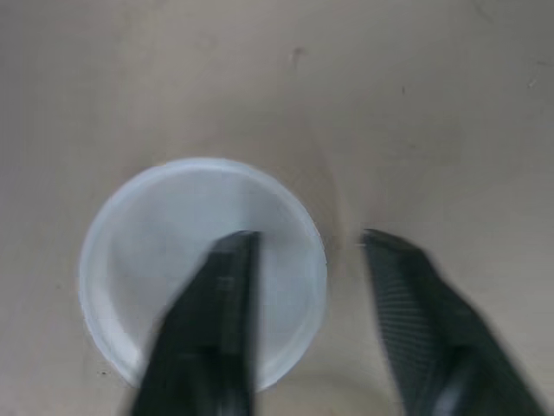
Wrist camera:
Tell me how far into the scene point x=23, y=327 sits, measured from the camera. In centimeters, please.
Approx. 10.5 centimeters
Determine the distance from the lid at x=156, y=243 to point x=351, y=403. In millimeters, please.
Approx. 72 millimeters
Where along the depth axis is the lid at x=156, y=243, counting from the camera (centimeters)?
Approx. 10.0 centimeters
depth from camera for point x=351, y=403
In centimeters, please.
Approx. 9.4 centimeters
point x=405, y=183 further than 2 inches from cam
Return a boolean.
True
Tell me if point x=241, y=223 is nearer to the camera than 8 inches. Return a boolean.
True
